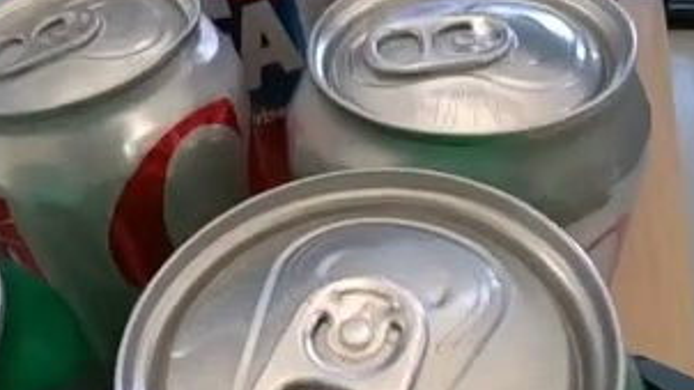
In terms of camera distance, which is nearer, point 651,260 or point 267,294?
point 267,294

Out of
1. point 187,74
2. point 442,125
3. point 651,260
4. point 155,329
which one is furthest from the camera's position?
point 651,260

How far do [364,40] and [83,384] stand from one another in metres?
0.079

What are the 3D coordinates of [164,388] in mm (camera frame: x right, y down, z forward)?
(-19, 20, 76)

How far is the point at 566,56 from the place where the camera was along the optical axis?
0.130 meters

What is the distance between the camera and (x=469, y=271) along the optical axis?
83 mm

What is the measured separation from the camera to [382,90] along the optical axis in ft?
0.421

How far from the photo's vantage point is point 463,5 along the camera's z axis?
0.144 m

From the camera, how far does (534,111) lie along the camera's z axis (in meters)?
0.122

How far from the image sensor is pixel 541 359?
76 mm

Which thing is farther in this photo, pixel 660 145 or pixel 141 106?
pixel 660 145

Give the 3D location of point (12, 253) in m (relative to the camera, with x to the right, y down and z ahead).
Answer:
(-0.068, 0.012, 0.145)

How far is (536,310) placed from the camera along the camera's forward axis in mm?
80

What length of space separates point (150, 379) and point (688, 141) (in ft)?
1.642

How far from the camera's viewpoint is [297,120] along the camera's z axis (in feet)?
0.446

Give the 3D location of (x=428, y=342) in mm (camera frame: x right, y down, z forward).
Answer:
(8, 15, 75)

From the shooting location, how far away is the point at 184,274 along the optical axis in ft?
0.280

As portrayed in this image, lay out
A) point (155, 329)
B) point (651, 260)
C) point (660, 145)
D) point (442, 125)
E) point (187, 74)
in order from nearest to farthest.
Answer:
point (155, 329) → point (442, 125) → point (187, 74) → point (651, 260) → point (660, 145)

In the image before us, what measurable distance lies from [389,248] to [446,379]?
0.017 m

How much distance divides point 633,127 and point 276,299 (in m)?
0.075

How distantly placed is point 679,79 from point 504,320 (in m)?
0.537

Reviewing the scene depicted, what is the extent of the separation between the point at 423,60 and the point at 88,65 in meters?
0.062

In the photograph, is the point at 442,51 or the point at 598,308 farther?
the point at 442,51
